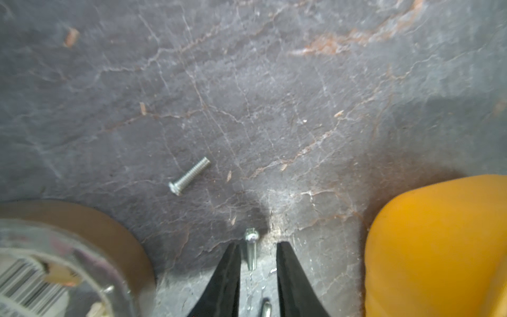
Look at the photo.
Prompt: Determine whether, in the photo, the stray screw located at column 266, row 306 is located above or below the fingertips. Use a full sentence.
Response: The stray screw located at column 266, row 306 appears below the fingertips in the photo.

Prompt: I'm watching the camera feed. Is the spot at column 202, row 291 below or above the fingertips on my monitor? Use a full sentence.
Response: In the image, the spot at column 202, row 291 is below the fingertips.

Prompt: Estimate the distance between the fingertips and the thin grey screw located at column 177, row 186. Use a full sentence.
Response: The thin grey screw located at column 177, row 186 sits 5.3 centimeters from the gripper's fingertips.

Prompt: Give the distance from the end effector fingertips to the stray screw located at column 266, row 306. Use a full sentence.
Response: The straight-line distance between the gripper tips and the stray screw located at column 266, row 306 is 4.5 centimeters.

